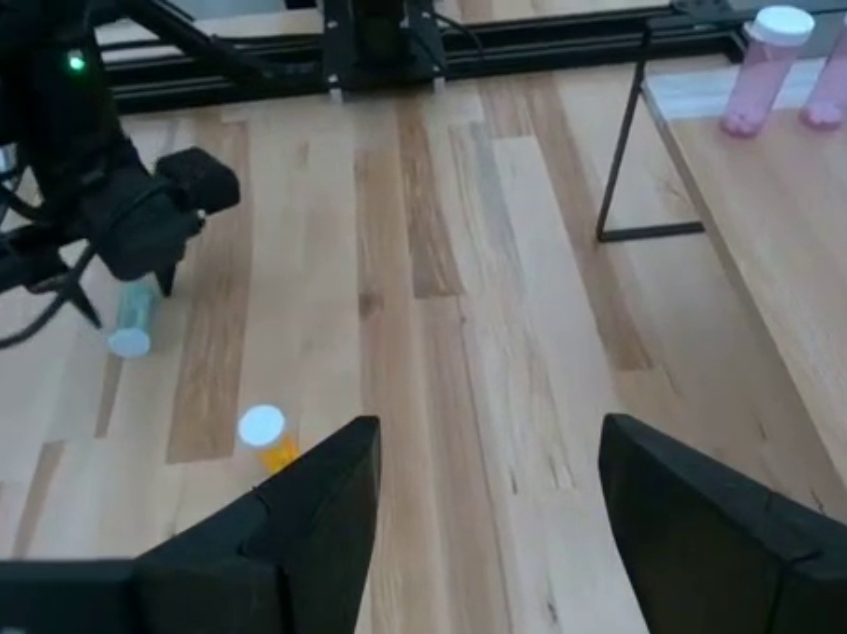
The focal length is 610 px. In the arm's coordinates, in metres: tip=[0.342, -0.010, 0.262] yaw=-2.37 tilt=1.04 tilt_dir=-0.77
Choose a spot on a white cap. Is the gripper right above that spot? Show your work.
White cap: at (262, 426)
Spot straight below the gripper: below the image
Offset right in the image: about -0.123 m
Offset up in the image: about 0.125 m
Image right, in the arm's axes = (cos(yaw), sin(yaw)) = (cos(-2.37), sin(-2.37)) = (-0.717, -0.697)
Image up, in the arm's axes = (-sin(yaw), cos(yaw)) = (0.697, -0.717)
Move = offset right * image right + offset up * image up = -0.123 * (-0.717, -0.697) + 0.125 * (0.697, -0.717) = (0.175, -0.004) m
New position = tip + move = (0.342, -0.010) + (0.175, -0.004) = (0.517, -0.014) m
Length of the move = sqrt(0.175^2 + (-0.004)^2) = 0.175 m
Lined up (within 0.02 m)? 0.175 >= 0.02, so no
